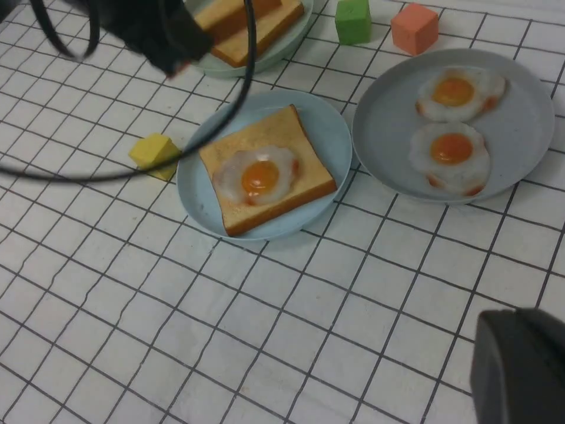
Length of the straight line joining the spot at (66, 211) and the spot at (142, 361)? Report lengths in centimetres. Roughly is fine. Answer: 22
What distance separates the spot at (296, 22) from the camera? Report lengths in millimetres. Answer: 659
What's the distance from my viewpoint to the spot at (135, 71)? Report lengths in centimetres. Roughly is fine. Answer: 71
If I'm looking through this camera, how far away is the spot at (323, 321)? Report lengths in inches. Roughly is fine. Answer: 18
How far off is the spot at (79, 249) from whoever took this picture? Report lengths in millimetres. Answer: 579
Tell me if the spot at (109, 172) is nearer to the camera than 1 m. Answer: Yes
